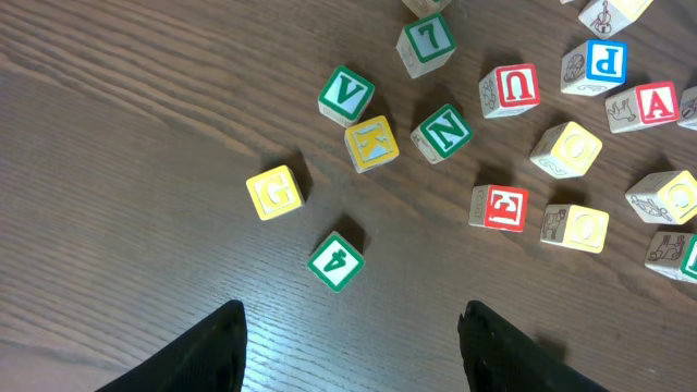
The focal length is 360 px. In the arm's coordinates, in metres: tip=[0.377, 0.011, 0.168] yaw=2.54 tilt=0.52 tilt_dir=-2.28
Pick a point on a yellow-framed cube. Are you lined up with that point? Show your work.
Yellow-framed cube: at (277, 196)
Spot straight below the gripper: (335, 259)
Gap right in the image ~ -0.040 m
Gap up in the image ~ 0.042 m
Image right, in the arm's axes = (cos(yaw), sin(yaw)) = (cos(2.54), sin(2.54)) = (-0.824, 0.566)
Image up, in the arm's axes = (-sin(yaw), cos(yaw)) = (-0.566, -0.824)
Move = gap right * image right + gap up * image up = -0.040 * (-0.824, 0.566) + 0.042 * (-0.566, -0.824) = (0.009, -0.057) m
Target = tip + move = (0.377, 0.011) + (0.009, -0.057) = (0.386, -0.046) m
Distance to move = sqrt(0.009**2 + (-0.057)**2) = 0.058 m
Lined up (within 0.02 m)? 0.058 >= 0.02, so no
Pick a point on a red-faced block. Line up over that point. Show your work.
Red-faced block: at (499, 201)
Spot straight below the gripper: (335, 259)
Gap right in the image ~ 0.114 m
Gap up in the image ~ 0.041 m
Image right, in the arm's axes = (cos(yaw), sin(yaw)) = (cos(2.54), sin(2.54)) = (-0.824, 0.566)
Image up, in the arm's axes = (-sin(yaw), cos(yaw)) = (-0.566, -0.824)
Move = gap right * image right + gap up * image up = 0.114 * (-0.824, 0.566) + 0.041 * (-0.566, -0.824) = (-0.117, 0.031) m
Target = tip + move = (0.377, 0.011) + (-0.117, 0.031) = (0.260, 0.042) m
Distance to move = sqrt((-0.117)**2 + 0.031**2) = 0.121 m
Lined up to begin with (within 0.02 m)? 0.121 >= 0.02, so no
